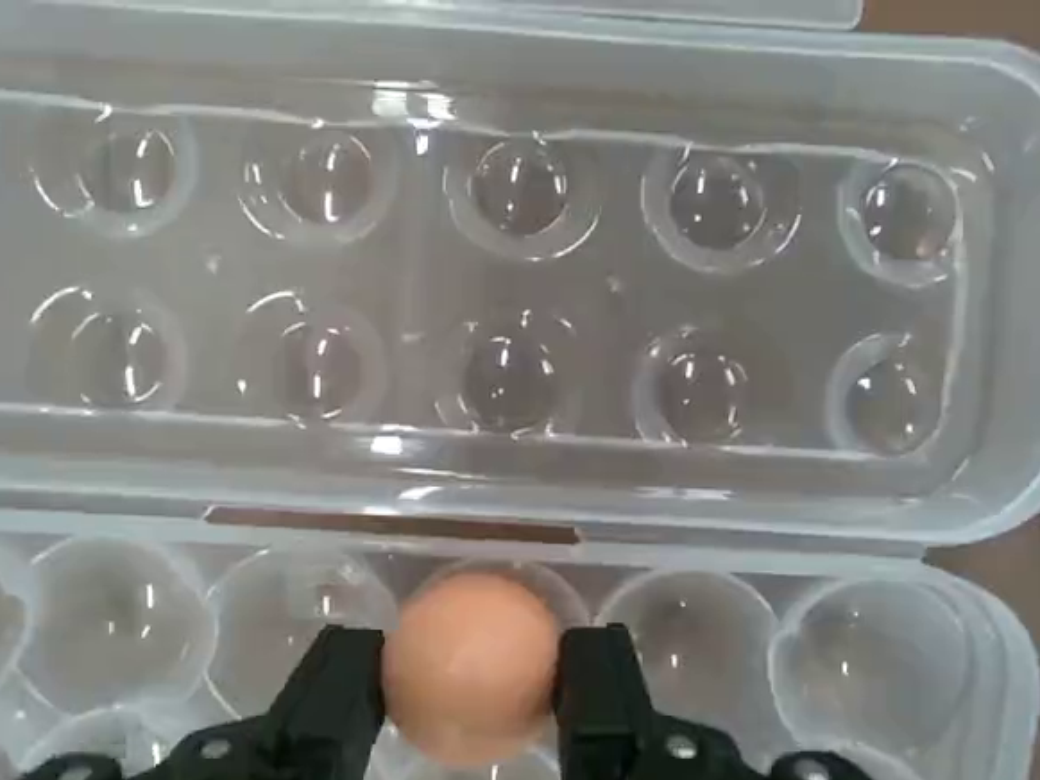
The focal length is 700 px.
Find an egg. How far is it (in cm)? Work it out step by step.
Pixel: (471, 648)
Endpoints: (453, 766), (482, 572)
Span in the image = sqrt((482 - 453)^2 + (766 - 572)^2) = 196 px
True span ≈ 3.6 cm
Distance = focal length * true span / span in the image = 700 * 3.6 / 196 = 12.9 cm
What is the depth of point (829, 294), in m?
0.17
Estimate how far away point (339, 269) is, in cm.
16.5
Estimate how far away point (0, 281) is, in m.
0.16
